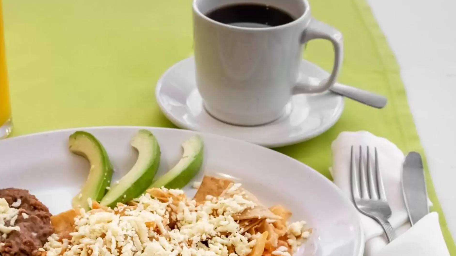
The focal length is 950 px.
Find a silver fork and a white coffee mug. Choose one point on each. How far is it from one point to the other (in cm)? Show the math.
Silver fork: at (370, 190), depth ≈ 63.2 cm
White coffee mug: at (255, 53), depth ≈ 68.1 cm
Gap across the image ≈ 11.9 cm
Depth gap = 68.1 − 63.2 = 4.9 cm
Straight-line distance = √(gap across the image² + depth gap²) = √(11.9² + 4.9²) = 12.9 cm
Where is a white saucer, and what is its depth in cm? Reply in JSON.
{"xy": [267, 134], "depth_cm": 70.5}
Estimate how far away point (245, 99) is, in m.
0.706
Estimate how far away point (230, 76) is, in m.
0.701
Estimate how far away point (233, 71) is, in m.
0.696
